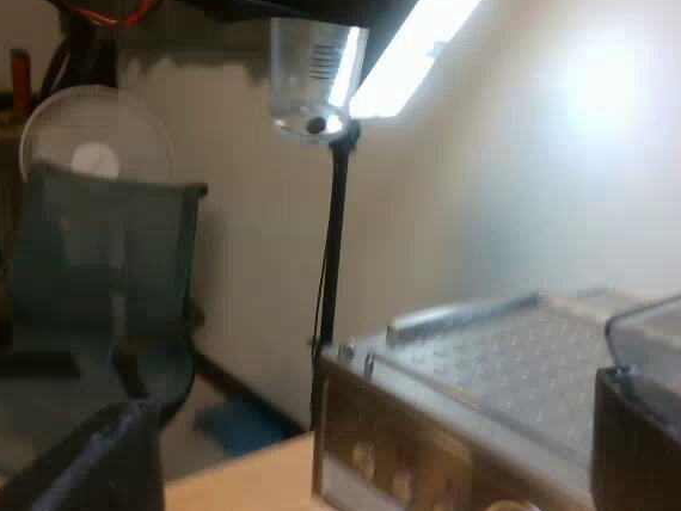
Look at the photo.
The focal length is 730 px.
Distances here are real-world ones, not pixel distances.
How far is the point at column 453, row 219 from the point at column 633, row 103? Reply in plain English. The point at column 453, row 219 and the point at column 633, row 103 sit about 45 cm from each other.
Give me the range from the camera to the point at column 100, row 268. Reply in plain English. From the viewpoint of this photo, the point at column 100, row 268 is 169 cm away.
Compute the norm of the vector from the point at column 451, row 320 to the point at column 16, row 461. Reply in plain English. The point at column 451, row 320 and the point at column 16, row 461 are 113 cm apart.
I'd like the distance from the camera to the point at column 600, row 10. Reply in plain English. In camera coordinates, the point at column 600, row 10 has a depth of 125 cm.
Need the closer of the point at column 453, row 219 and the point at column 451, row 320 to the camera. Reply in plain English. In the depth comparison of the point at column 453, row 219 and the point at column 451, row 320, the closer one is the point at column 451, row 320.
